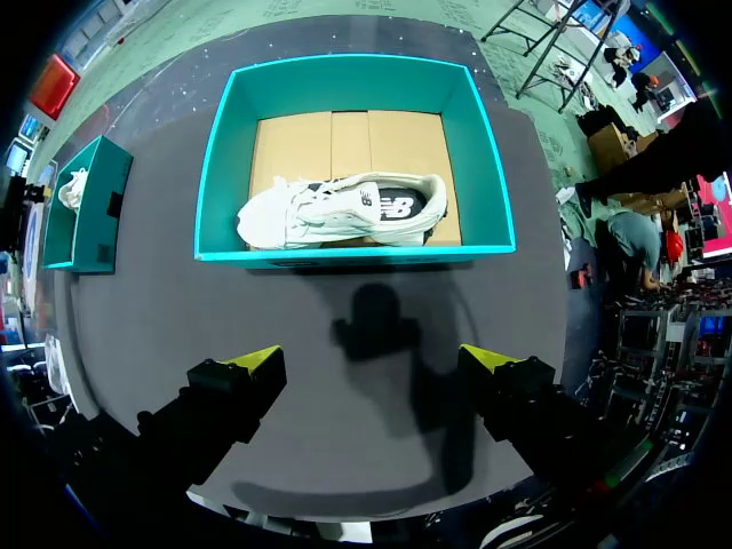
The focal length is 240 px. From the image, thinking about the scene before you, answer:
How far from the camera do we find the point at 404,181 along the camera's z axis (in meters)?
0.298

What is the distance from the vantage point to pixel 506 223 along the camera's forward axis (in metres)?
0.253

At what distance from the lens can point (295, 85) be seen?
0.993 ft

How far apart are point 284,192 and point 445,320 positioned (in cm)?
30.8

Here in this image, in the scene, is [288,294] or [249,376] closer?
[249,376]

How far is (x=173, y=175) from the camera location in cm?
35.6

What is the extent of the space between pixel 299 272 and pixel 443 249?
22.4 cm

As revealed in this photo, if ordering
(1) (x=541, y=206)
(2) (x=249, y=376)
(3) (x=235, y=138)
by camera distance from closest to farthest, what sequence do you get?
(2) (x=249, y=376), (3) (x=235, y=138), (1) (x=541, y=206)

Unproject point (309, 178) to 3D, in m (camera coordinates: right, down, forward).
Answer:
(-0.101, -0.138, 0.372)

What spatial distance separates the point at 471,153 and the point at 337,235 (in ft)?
0.759

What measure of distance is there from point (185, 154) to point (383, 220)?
442mm

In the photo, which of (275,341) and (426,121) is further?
(426,121)

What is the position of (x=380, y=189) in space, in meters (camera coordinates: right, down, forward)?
(0.012, -0.103, 0.327)

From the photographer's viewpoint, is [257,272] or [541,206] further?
[541,206]

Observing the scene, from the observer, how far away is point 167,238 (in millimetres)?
346

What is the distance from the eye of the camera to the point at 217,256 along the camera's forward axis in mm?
219

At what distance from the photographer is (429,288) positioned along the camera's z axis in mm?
376

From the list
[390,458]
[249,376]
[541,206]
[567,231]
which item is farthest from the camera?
[567,231]

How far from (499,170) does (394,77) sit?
0.743ft

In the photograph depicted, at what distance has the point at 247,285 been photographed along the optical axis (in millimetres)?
354

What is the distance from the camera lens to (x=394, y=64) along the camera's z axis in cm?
27.6

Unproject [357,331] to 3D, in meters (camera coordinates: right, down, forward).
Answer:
(-0.021, 0.104, 0.362)

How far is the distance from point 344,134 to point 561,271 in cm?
51.7
